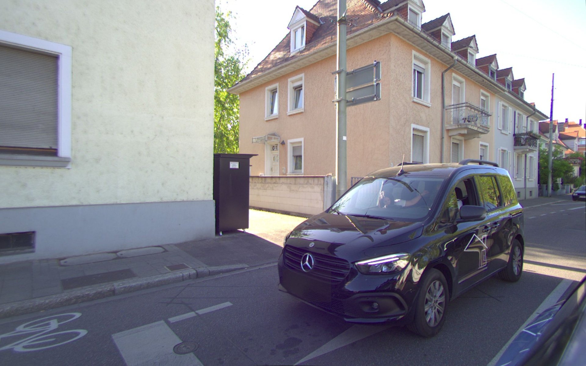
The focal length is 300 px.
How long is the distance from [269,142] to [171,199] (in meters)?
12.3

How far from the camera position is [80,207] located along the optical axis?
18.0 ft

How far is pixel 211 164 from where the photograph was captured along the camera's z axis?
7188 mm

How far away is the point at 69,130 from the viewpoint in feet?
17.7

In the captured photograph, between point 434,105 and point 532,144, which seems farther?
point 532,144

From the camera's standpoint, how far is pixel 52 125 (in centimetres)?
539

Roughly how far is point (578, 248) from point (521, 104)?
2192 cm

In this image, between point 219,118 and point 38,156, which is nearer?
point 38,156

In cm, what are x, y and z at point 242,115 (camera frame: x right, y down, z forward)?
(-320, -423, 2073)

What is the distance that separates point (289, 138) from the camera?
16870 mm

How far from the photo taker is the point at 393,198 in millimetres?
4889

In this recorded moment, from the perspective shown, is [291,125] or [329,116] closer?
[329,116]

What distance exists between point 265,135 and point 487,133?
46.3 feet

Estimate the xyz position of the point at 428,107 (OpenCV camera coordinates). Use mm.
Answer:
(6509, -3242, 14115)

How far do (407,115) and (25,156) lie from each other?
12462mm

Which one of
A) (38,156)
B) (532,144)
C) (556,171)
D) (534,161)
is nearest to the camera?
(38,156)

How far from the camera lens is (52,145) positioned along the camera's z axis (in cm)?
540

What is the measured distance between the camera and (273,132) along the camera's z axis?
58.0ft

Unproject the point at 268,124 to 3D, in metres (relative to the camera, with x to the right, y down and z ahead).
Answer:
(-1.28, -3.23, 18.42)

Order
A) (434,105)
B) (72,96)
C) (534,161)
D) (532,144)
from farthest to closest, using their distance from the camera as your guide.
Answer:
(534,161) → (532,144) → (434,105) → (72,96)

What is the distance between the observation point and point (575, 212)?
1545 cm

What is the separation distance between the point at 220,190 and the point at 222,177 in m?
0.34

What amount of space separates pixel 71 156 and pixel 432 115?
46.5ft
